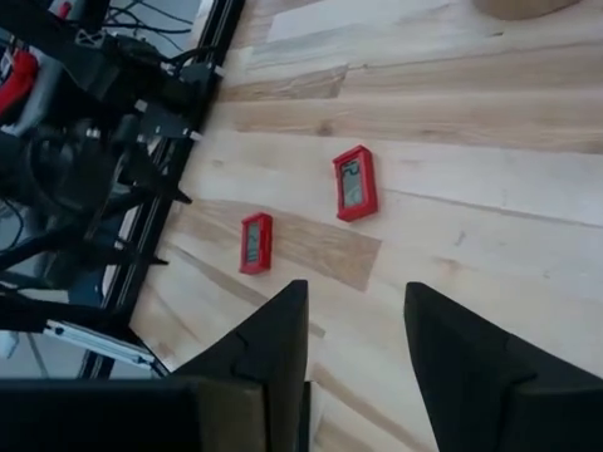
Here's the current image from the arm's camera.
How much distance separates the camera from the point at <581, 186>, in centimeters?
It's about 24.5 cm away.
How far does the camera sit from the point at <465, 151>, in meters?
That's 0.309 m.
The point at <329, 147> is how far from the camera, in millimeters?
The point at <329, 147> sits about 420 mm away.
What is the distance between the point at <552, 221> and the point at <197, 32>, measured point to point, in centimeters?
Close to 68.4 cm.
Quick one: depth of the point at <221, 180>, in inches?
It's about 22.0 in away.
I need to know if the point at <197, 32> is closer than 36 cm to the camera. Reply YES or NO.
NO
